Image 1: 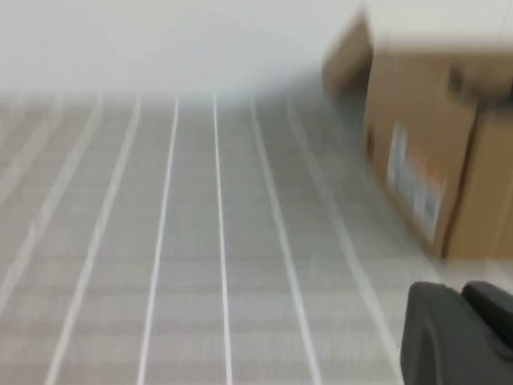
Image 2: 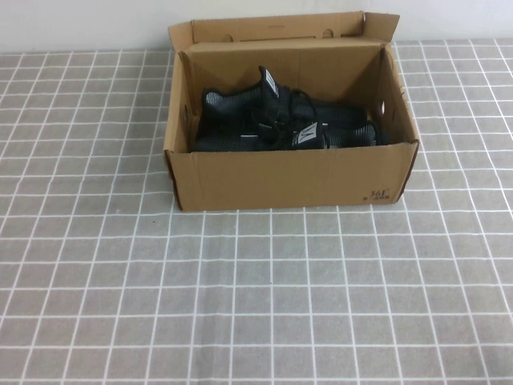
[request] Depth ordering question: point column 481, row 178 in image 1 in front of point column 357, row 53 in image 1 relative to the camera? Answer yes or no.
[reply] yes
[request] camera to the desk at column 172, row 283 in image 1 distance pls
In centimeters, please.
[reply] 39.5 centimeters
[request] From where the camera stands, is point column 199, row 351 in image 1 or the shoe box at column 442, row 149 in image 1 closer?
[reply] point column 199, row 351 in image 1
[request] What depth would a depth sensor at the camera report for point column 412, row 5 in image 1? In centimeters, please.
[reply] 71.7 centimeters
